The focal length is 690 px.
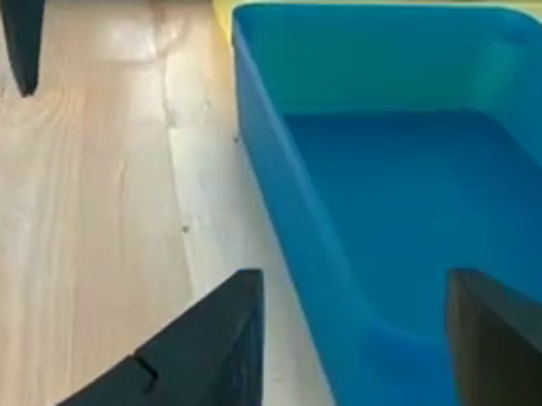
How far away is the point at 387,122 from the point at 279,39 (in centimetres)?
8.6

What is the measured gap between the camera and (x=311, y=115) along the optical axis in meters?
0.419

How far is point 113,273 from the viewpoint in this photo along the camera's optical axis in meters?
0.297

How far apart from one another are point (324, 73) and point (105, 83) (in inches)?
5.37

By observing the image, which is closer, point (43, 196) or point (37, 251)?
point (37, 251)

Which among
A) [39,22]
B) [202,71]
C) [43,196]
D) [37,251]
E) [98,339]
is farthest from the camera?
[202,71]

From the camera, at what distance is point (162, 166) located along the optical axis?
1.198 ft

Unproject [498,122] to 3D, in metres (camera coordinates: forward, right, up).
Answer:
(0.434, 0.144, 0.051)

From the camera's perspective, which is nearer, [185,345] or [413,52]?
[185,345]

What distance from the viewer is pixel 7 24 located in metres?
0.241

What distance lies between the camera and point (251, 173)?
1.207 ft

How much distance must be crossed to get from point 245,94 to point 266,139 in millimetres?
54

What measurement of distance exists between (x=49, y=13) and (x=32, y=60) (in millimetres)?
308

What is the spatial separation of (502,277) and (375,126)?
13.5 centimetres

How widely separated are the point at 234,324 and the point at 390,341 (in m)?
0.119

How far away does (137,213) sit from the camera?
331mm

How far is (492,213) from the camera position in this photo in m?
0.356

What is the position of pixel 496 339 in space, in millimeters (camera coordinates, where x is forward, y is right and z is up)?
(86, 28, -17)

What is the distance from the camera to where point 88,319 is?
274 millimetres

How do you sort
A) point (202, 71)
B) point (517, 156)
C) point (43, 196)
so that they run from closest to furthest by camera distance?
point (43, 196), point (517, 156), point (202, 71)

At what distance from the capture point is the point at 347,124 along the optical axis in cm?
41.6

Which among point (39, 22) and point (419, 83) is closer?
point (39, 22)

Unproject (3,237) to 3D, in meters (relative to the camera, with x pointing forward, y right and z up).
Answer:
(0.307, -0.117, -0.015)
